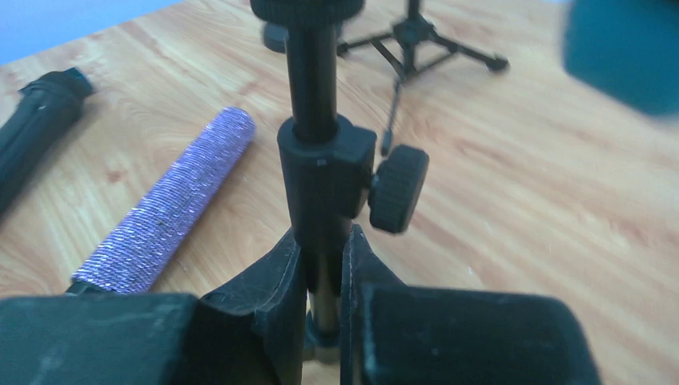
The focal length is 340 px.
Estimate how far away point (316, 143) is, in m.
0.084
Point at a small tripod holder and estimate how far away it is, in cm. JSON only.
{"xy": [413, 31], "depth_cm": 31.7}
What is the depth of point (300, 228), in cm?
10.2
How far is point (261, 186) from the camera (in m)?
0.295
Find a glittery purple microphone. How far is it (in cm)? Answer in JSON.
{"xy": [123, 266], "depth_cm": 20.9}
